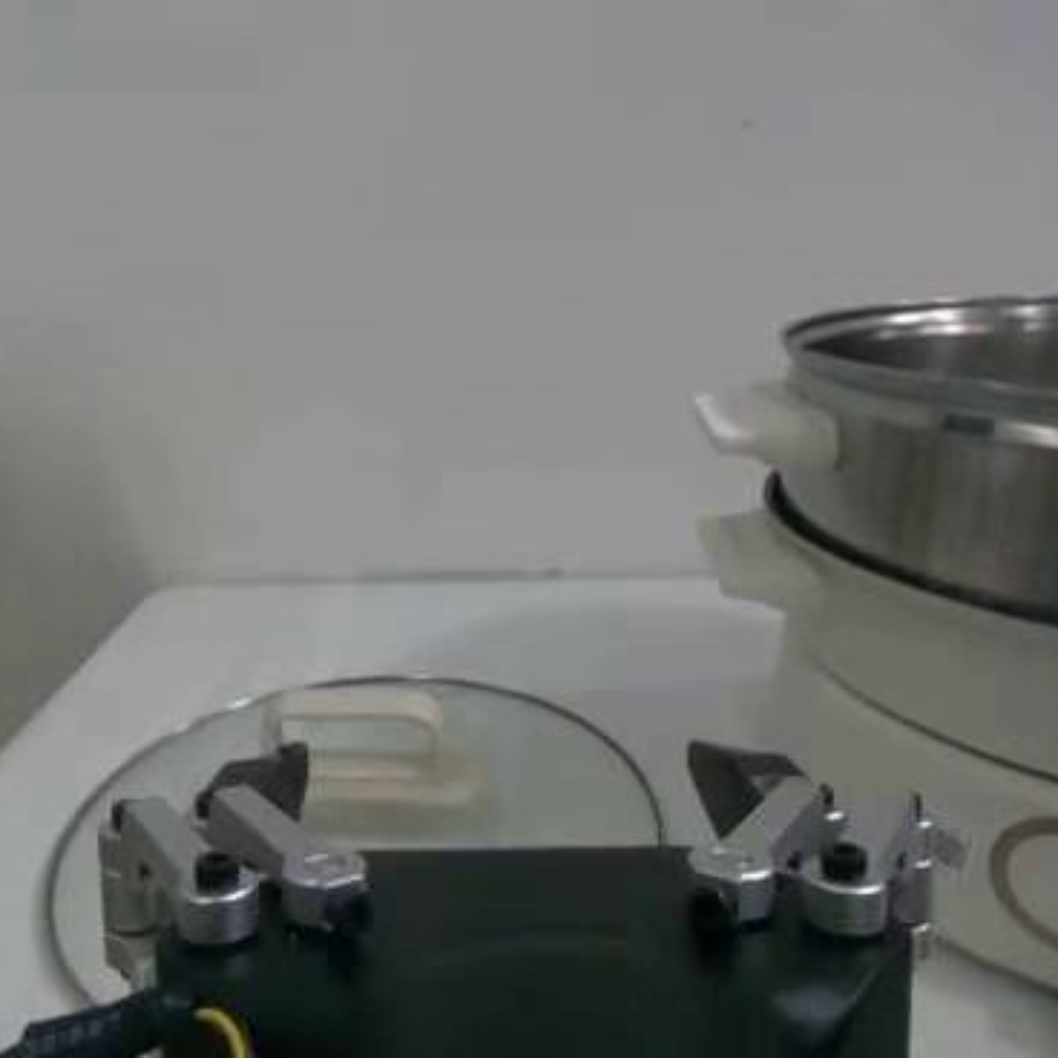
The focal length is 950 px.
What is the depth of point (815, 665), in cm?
38.4
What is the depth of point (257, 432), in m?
0.709
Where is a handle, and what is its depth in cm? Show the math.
Position in the image: (760, 421)
Edge pixels: (702, 424), (835, 424)
Apparent size = 835 - 702 = 133 px
Physical size ≈ 4.9 cm
Depth = focal length * physical size / apparent size = 950 * 4.9 / 133 = 35.0 cm
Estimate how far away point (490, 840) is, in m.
0.439
